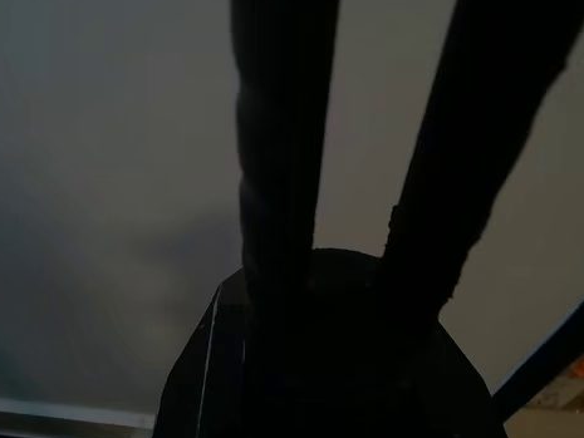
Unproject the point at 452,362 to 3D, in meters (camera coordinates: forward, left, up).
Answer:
(0.076, -0.023, -0.021)

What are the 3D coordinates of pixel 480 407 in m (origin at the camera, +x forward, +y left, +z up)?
(0.072, -0.025, -0.025)

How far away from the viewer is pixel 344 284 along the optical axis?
6.4 centimetres

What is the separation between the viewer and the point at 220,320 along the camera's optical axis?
75mm

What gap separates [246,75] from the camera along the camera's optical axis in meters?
0.06

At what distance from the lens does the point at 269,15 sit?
4.8 centimetres

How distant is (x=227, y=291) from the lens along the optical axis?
8.1 cm

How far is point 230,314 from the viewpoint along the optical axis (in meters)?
0.08

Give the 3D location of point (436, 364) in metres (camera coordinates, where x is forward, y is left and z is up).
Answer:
(0.075, -0.020, -0.020)

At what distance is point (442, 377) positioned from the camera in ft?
0.24

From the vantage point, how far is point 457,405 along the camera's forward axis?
71 mm

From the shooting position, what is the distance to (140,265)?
15.49 inches
